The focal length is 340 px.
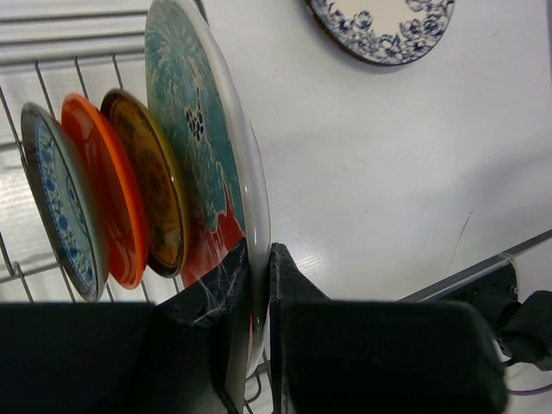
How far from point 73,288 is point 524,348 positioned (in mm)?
499

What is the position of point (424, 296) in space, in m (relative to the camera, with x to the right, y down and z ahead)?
(0.213, 0.123, 0.482)

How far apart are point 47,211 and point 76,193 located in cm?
14.1

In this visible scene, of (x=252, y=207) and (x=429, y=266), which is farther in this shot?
(x=429, y=266)

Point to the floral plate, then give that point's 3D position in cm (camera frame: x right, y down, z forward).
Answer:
(384,26), at (12.6, -21.4, 39.1)

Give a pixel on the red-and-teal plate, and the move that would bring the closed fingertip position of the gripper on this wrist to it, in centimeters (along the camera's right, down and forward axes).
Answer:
(203, 147), offset (-3.0, -4.8, 1.8)

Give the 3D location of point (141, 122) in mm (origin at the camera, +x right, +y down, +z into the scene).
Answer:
(-87, -57, 219)

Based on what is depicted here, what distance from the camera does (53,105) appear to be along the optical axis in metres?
0.300

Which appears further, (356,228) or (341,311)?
(356,228)

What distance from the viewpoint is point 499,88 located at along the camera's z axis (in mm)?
503

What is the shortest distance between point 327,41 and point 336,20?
0.094 ft

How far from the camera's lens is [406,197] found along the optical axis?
17.89 inches

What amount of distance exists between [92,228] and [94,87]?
0.580 feet

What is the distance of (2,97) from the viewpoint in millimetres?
285

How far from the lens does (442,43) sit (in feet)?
1.494

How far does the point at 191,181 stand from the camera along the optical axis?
0.198 meters

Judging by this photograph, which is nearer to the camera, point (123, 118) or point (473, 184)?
point (123, 118)

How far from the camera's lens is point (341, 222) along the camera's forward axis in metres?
0.420

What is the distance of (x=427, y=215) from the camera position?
471 mm

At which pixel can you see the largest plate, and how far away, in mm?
[198,129], 167 mm
